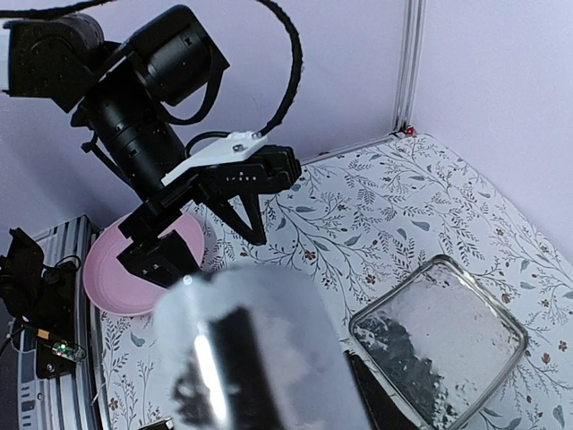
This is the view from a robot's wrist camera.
Q1. Depth estimate for the surface at (412, 395), please. Give it in m. Number only.
A1. 0.270

Q2. From the camera, how far is the surface at (226, 26) (m)? Number only.
A2. 0.412

Q3. What's the distance from my viewpoint to the surface at (103, 384) (m)? Number only.
A3. 0.291

Q4. Who's farther from the camera here, the surface at (517, 88) or the surface at (181, 28)?
A4. surface at (517, 88)

Q5. I need to know if the surface at (149, 307) is closer than 0.7 m to the camera. (yes/no)
A5. Yes.

